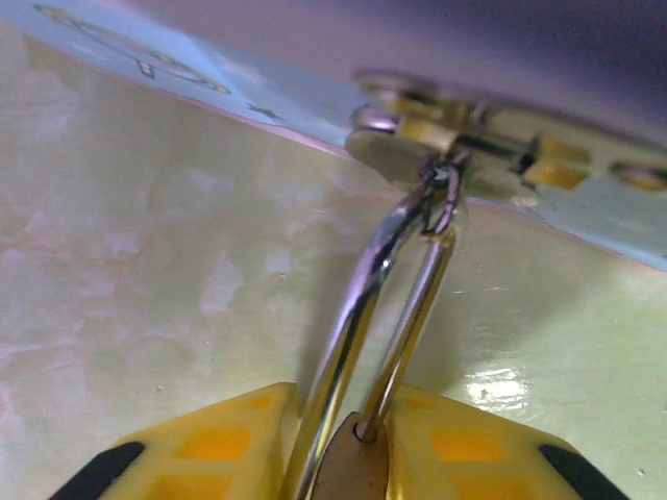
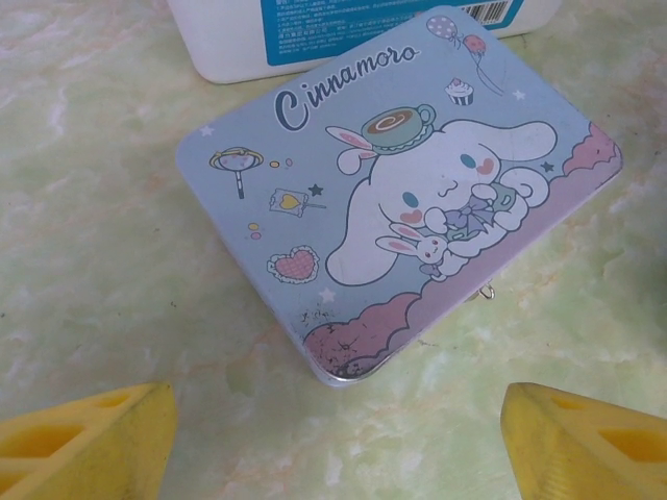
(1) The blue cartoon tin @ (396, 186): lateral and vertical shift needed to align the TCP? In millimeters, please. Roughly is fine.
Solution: Right 24 mm, up 10 mm.
